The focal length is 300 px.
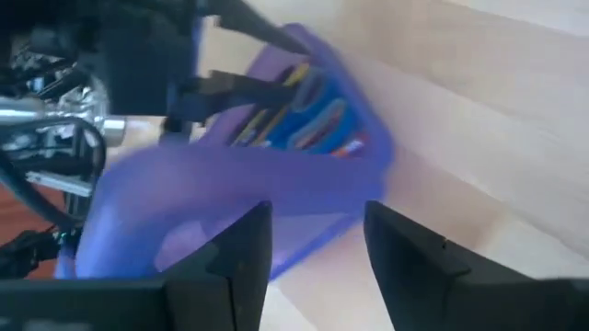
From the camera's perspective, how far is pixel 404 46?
0.209 m

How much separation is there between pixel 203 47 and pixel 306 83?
18.4 cm

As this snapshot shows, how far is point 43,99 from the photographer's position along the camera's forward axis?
0.481 m

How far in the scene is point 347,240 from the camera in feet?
0.816

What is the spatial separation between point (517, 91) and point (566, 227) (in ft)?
0.258

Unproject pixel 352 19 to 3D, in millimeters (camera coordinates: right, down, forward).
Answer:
(44, -114, 233)

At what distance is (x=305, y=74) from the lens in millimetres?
246

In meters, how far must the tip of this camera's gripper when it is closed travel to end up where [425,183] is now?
0.125

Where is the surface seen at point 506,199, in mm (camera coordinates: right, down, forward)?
(125, 20, 177)

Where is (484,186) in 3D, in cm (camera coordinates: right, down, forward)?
(11.6, 1.2, 18.4)

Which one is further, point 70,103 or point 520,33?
point 70,103

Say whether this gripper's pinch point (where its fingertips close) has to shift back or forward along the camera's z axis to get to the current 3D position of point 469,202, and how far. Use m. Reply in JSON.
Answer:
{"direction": "forward", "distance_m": 0.080}

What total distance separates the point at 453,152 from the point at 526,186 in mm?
43

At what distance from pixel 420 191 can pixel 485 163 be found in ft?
0.145

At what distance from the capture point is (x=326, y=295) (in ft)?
0.875

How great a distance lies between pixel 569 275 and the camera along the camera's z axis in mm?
160

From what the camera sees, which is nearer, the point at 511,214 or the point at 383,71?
the point at 511,214

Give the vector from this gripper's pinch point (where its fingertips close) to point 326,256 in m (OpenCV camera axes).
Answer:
(0.016, 0.061, 0.154)

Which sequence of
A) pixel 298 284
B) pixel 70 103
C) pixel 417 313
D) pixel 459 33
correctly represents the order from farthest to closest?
pixel 70 103 > pixel 298 284 > pixel 459 33 > pixel 417 313

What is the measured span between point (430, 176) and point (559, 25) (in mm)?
105

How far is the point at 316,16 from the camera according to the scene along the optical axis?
0.255 m

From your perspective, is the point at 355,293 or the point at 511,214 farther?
the point at 355,293

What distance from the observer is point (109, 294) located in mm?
35

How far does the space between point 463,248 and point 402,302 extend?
0.021 meters

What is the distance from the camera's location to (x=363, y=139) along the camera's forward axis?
0.225 metres

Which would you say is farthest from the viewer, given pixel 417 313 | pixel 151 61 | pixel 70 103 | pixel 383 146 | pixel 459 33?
pixel 70 103

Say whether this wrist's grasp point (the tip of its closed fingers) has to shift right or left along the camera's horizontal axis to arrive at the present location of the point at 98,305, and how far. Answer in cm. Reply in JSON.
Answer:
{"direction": "left", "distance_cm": 3.4}
